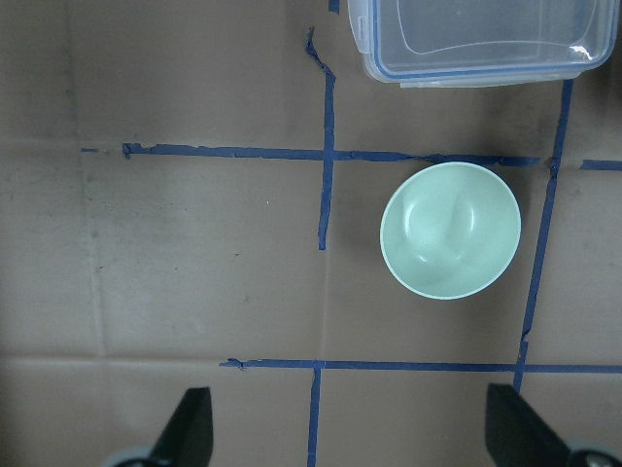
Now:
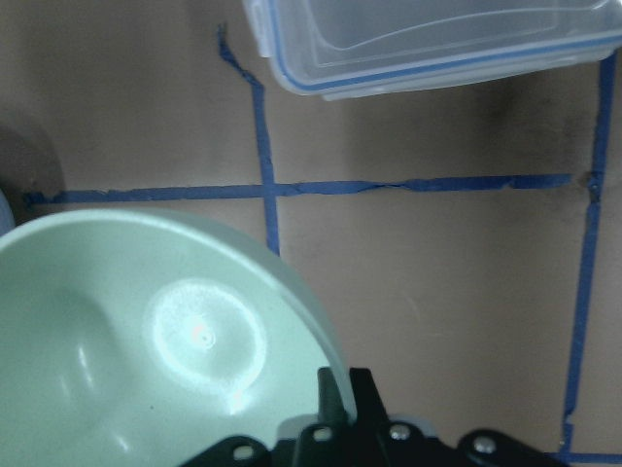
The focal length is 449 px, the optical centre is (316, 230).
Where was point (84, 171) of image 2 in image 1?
[180, 129]
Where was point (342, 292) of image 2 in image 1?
[375, 236]
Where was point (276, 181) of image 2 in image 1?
[335, 148]
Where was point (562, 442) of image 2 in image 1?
[519, 355]
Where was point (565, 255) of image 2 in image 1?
[532, 215]
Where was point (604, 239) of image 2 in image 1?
[557, 205]
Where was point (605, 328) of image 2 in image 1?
[555, 269]
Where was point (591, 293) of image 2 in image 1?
[547, 243]
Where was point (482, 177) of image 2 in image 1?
[482, 156]
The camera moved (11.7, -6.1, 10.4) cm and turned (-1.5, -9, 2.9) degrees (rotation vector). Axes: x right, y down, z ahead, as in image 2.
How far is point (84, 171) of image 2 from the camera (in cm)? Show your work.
In image 1: (180, 129)
Lens distortion: small
Corrected for the turn = (180, 129) rotated by (1.5, 9, -2.9) degrees = (248, 125)
Parallax in x = 248 - 84 = 164 px
Pixels from centre = 248 - 316 = -68 px
Depth = (focal length * move right - pixels from centre * move ahead) / parallax = (449 * 11.7 - (-68) * 10.4) / 164 = (5253.3 - (-707.2)) / 164 = 5960.5 / 164 = 36.3 cm
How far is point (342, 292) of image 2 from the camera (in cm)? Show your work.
In image 1: (375, 236)
Lens distortion: small
Corrected for the turn = (375, 236) rotated by (1.5, 9, -2.9) degrees = (449, 219)
Parallax in x = 449 - 342 = 107 px
Pixels from centre = 449 - 316 = 133 px
Depth = (focal length * move right - pixels from centre * move ahead) / parallax = (449 * 11.7 - 133 * 10.4) / 107 = (5253.3 - 1383.2) / 107 = 3870.1 / 107 = 36.2 cm
